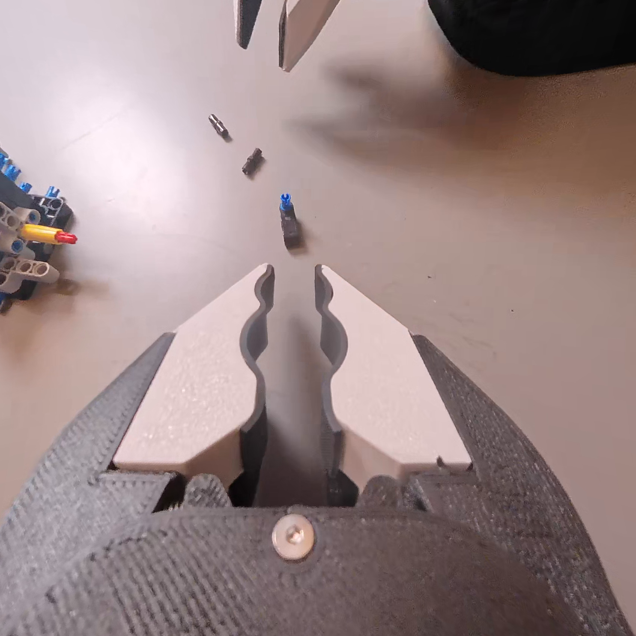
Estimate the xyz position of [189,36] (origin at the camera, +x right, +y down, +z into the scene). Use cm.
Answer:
(-9.1, -19.8, 22.7)

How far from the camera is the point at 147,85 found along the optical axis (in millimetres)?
210

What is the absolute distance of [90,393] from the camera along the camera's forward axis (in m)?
0.148

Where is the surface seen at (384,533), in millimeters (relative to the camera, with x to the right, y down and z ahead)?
(9, 31, 53)

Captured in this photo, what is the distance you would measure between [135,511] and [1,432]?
0.447 feet

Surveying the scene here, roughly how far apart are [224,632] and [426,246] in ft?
0.551

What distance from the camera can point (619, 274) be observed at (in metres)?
0.175

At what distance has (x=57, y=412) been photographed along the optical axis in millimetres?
145

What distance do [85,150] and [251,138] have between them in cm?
9.9

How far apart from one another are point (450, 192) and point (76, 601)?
0.206m

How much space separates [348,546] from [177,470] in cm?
3.2

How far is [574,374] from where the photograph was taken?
0.522ft

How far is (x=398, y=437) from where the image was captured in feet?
0.233

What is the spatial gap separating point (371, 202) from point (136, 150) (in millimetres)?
141

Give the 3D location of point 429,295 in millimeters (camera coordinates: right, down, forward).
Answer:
(53, -12, 169)

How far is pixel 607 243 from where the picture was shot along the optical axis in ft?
0.594

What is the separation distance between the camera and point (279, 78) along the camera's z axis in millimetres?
215

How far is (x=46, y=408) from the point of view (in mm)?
145
